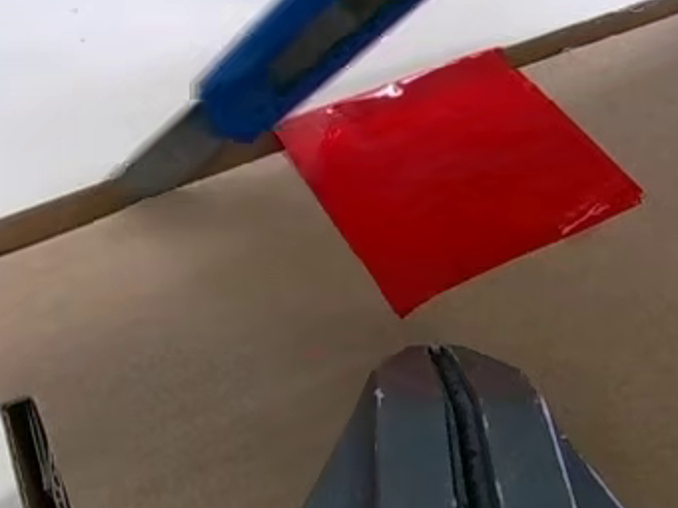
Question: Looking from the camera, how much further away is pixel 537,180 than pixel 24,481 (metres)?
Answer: ~0.03 meters.

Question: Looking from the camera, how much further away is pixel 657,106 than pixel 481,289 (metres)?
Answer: ~0.03 meters.

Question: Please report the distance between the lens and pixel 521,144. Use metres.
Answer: ~0.14 meters.

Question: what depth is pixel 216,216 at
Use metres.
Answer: ~0.13 meters.

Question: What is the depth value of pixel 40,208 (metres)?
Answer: ~0.13 meters.

